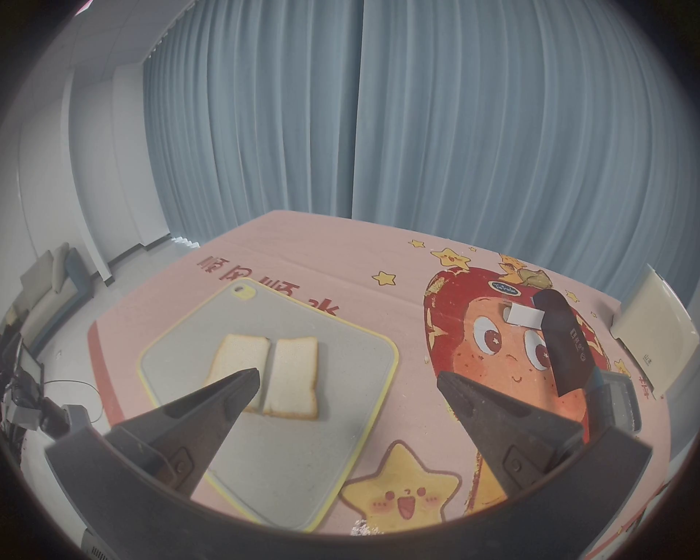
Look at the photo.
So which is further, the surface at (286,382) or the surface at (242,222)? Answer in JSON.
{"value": "surface at (242,222)"}
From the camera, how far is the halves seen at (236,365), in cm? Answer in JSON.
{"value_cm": 15.1}
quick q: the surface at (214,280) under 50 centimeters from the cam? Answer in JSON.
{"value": true}
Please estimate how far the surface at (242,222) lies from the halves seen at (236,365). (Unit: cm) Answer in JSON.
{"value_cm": 161.2}
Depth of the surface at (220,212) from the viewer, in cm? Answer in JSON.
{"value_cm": 147.6}
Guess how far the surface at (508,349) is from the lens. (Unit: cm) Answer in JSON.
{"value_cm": 18.3}
